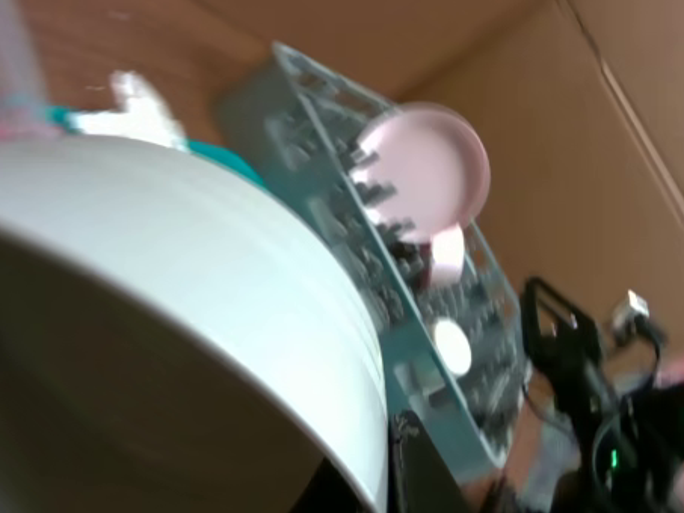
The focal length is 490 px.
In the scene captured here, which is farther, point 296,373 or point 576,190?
point 576,190

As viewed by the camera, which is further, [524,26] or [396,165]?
[524,26]

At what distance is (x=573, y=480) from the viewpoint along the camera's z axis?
1.582 ft

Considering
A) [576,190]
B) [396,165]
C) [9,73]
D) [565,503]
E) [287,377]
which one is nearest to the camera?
[287,377]

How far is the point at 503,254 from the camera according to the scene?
41.62 inches

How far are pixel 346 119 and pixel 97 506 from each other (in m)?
0.68

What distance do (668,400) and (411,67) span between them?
806 millimetres

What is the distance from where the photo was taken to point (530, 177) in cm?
102.1

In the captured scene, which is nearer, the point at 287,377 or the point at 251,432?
the point at 287,377

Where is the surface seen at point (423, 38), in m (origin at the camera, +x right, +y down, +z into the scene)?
(0.160, -0.425, 0.942)

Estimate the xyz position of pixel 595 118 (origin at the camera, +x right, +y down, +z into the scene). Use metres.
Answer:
(0.516, -0.281, 0.952)

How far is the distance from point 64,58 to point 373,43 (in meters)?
0.60

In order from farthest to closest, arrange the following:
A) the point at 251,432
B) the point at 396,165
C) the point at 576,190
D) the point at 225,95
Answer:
the point at 576,190
the point at 396,165
the point at 225,95
the point at 251,432

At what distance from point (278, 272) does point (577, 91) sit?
1076 millimetres

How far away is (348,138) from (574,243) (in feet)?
1.81

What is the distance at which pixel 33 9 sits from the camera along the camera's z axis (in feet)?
1.34

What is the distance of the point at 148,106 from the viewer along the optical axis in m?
0.39

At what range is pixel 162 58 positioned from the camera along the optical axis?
1.721 ft

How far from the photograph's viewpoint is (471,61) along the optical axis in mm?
1074

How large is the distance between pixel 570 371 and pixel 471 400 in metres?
0.21

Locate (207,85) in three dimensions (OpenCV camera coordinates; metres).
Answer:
(-0.151, -0.195, 0.573)

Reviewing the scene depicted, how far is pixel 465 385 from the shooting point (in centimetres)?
68.6

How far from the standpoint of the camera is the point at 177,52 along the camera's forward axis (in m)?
0.55
